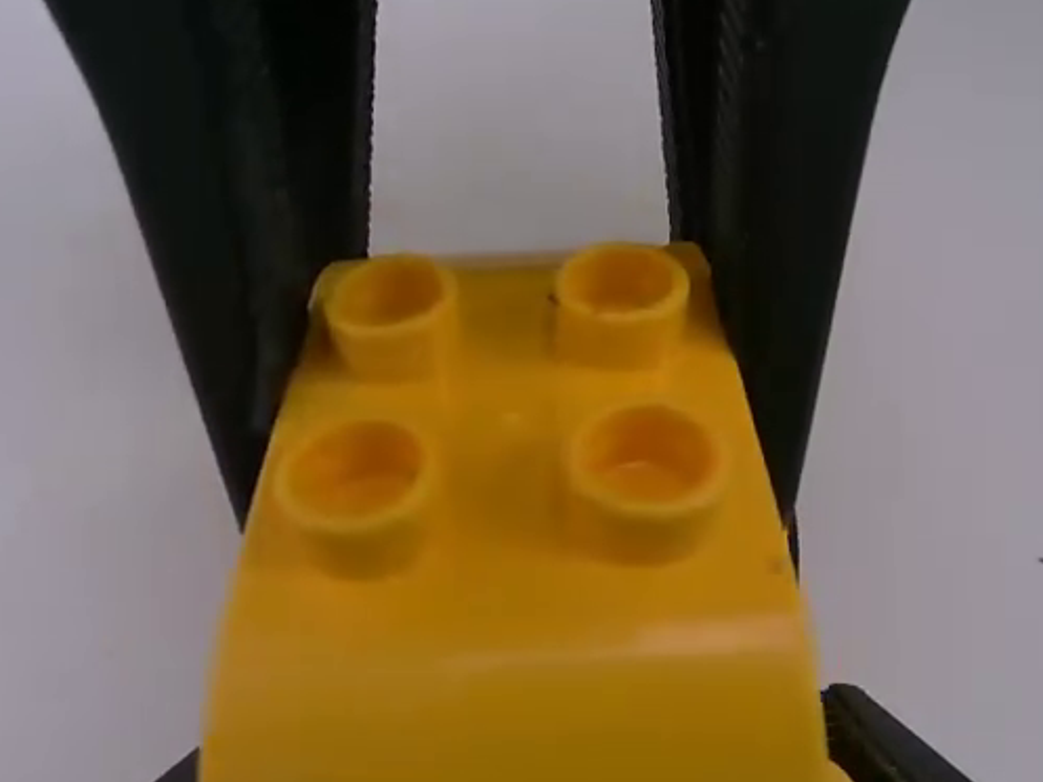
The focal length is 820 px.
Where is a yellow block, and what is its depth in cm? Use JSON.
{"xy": [515, 707], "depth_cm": 4.6}
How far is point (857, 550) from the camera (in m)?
0.120
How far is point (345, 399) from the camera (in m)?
0.060
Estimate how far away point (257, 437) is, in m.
0.065
